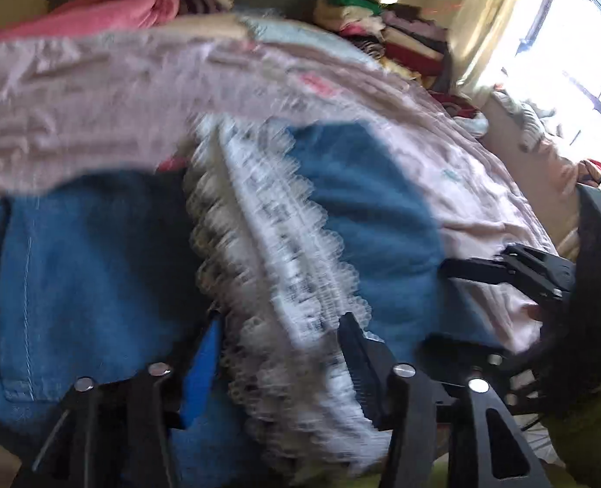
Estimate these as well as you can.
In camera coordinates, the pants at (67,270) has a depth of 8.5 centimeters.
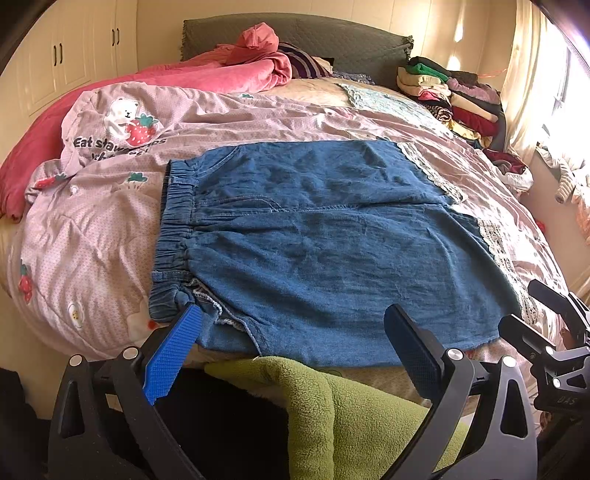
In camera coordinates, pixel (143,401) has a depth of 4.2 centimeters.
